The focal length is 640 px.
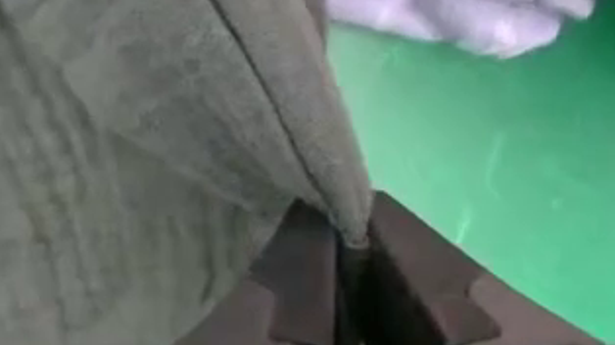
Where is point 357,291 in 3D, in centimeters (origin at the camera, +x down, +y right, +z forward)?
(1.7, 0.7, 9.5)

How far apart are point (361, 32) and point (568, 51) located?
8.1cm

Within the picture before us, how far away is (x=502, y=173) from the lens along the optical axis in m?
0.240

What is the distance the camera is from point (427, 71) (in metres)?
0.222

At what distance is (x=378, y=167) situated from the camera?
22.6 centimetres

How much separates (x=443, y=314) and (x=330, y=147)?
36mm

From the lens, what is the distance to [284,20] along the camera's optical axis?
0.308 feet

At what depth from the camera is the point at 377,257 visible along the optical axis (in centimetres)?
8.6

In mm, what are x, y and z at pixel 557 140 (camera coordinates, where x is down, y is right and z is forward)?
(-13, 93, 244)

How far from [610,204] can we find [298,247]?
8.34 inches

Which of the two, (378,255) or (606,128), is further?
(606,128)

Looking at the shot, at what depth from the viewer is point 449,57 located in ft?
0.733

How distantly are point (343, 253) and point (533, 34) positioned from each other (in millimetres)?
139

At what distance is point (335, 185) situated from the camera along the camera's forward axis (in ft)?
0.314

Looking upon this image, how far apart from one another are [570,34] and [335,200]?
17.4cm

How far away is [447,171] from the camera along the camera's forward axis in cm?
23.4

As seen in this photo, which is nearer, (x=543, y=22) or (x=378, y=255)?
(x=378, y=255)

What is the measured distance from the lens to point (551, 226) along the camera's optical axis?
25.2 cm

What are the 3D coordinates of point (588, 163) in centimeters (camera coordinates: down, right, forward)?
(-0.4, 10.7, 25.0)
